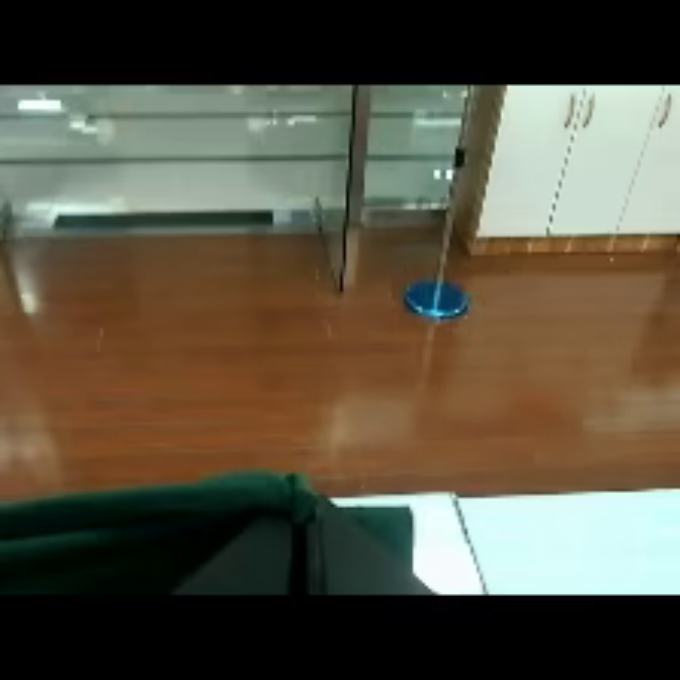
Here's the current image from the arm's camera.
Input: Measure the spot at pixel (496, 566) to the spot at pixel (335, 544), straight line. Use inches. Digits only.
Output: 28.6
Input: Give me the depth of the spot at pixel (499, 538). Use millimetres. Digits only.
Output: 854
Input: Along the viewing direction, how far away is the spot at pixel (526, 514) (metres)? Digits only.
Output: 0.887
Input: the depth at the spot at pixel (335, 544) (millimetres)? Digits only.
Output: 157
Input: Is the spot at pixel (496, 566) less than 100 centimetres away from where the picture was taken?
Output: yes
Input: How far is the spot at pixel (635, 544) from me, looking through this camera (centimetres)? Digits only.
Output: 85.5
